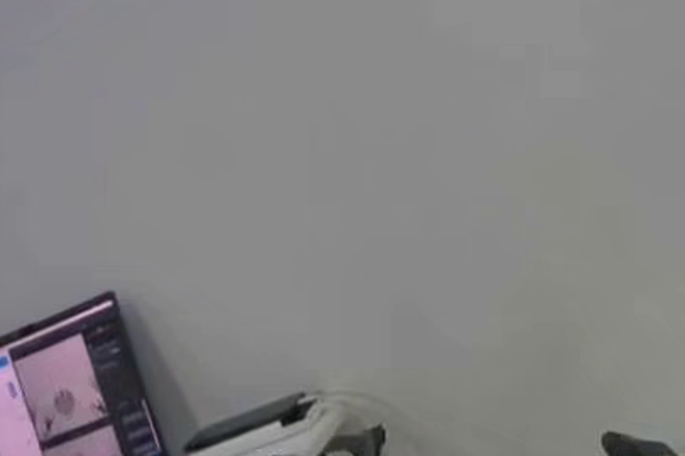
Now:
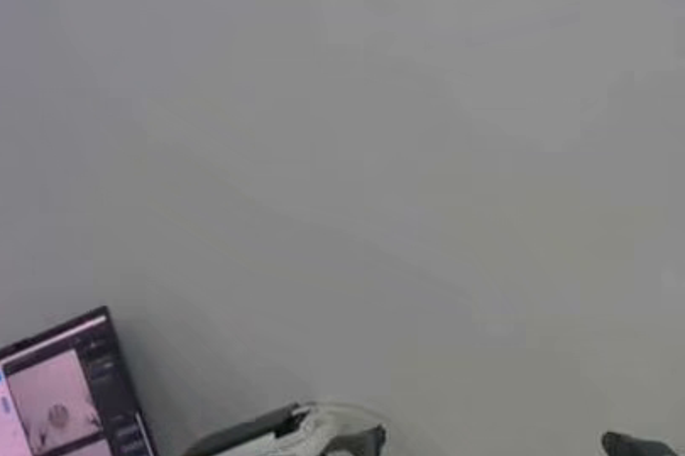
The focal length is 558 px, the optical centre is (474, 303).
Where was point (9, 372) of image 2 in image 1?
[16, 357]
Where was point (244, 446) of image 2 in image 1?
[250, 434]
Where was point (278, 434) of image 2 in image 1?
[284, 423]
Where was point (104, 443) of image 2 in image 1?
[109, 429]
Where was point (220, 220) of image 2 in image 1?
[229, 204]
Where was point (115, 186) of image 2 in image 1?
[123, 169]
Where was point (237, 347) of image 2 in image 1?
[245, 333]
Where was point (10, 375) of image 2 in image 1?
[17, 360]
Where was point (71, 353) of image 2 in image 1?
[78, 338]
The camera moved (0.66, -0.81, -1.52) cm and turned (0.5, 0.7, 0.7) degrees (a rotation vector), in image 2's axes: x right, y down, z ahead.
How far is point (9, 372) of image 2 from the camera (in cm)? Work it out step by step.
Match in image 1: (16, 357)
Lens distortion: too large to triangulate
Depth by eye ≈ 75.0 cm
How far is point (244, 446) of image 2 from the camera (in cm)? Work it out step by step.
Match in image 1: (250, 434)
Lens distortion: small
Without the rotation = (250, 434) rotated by (-0.5, -0.7, -0.7) degrees = (243, 443)
Parallax in y = 443 - 446 = -3 px, too small to triangulate
Depth by eye ≈ 68.1 cm
